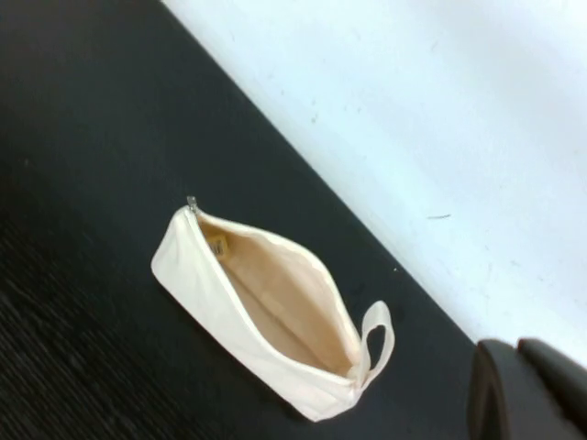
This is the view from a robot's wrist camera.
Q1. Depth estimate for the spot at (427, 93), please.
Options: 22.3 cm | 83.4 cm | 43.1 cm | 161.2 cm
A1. 43.1 cm

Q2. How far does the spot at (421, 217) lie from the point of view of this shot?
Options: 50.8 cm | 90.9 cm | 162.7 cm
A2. 50.8 cm

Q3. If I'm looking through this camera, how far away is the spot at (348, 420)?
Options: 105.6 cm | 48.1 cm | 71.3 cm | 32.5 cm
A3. 48.1 cm

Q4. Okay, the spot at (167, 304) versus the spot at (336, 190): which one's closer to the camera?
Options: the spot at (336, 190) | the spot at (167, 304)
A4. the spot at (167, 304)

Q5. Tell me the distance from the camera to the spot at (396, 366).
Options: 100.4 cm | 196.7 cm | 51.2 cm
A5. 51.2 cm

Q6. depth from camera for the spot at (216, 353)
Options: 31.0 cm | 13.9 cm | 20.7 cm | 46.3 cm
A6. 46.3 cm

